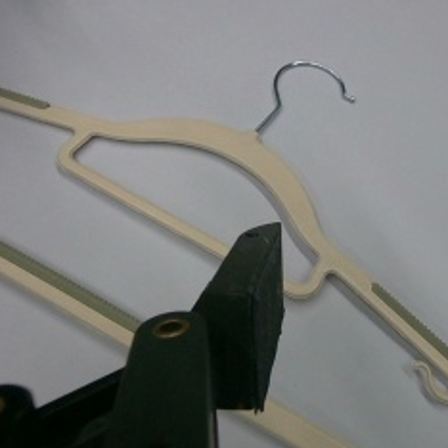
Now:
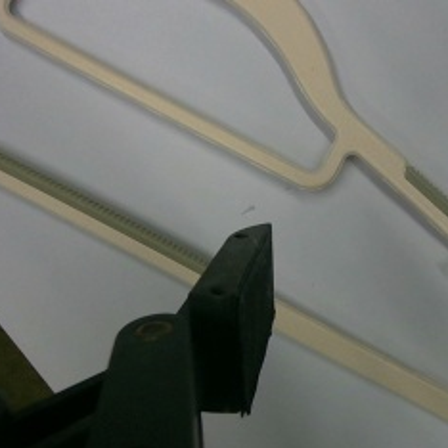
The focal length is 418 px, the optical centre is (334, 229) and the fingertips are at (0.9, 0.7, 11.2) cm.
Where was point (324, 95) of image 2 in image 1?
[310, 230]
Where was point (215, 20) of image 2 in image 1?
[231, 177]
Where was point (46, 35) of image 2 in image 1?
[95, 174]
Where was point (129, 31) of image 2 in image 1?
[164, 178]
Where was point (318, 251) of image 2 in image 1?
[302, 353]
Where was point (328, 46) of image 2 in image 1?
[311, 198]
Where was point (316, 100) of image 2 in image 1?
[304, 232]
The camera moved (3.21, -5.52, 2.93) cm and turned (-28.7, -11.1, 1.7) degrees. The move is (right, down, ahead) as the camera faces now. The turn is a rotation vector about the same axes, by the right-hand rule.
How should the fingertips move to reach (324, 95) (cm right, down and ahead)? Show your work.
In image 1: (310, 230)
Lens distortion: small
Without the rotation = (310, 230) rotated by (28.7, 11.1, -1.7) degrees = (392, -1)
Parallax in y = -1 - 95 = -96 px
Pixels from centre = -1 - 229 = -230 px
Depth = (focal length · move down - pixels from centre · move ahead) / parallax = (418 · (-5.52) - (-230) · 2.93) / (-96) = (-2307.36 - (-673.9)) / (-96) = -1633.46 / (-96) = 17.0 cm
Right of the camera = (x - centre x) · depth / focal length = (324 - 334) · 17.0 / 418 = -0.4 cm
Down from the camera = (y - centre y) · depth / focal length = (95 - 229) · 17.0 / 418 = -5.4 cm
From the fingertips = (right, down, depth) - fingertips = (-0.4, -5.4, 17.0) - (0.9, 0.7, 11.2) = (-1.3, -6.1, 5.8) cm
Would the fingertips close on that exact spot? no
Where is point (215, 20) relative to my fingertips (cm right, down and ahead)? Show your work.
In image 1: (231, 177)
Lens distortion: small
Without the rotation = (231, 177) rotated by (28.7, 11.1, -1.7) degrees = (298, -64)
Parallax in y = -64 - 20 = -84 px
Pixels from centre = -64 - 229 = -293 px
Depth = (focal length · move down - pixels from centre · move ahead) / parallax = (418 · (-5.52) - (-293) · 2.93) / (-84) = (-2307.36 - (-858.49)) / (-84) = -1448.87 / (-84) = 17.2 cm
Right of the camera = (x - centre x) · depth / focal length = (215 - 334) · 17.2 / 418 = -4.9 cm
Down from the camera = (y - centre y) · depth / focal length = (20 - 229) · 17.2 / 418 = -8.6 cm
From the fingertips = (right, down, depth) - fingertips = (-4.9, -8.6, 17.2) - (0.9, 0.7, 11.2) = (-5.8, -9.3, 6.0) cm
Would the fingertips close on that exact spot? no
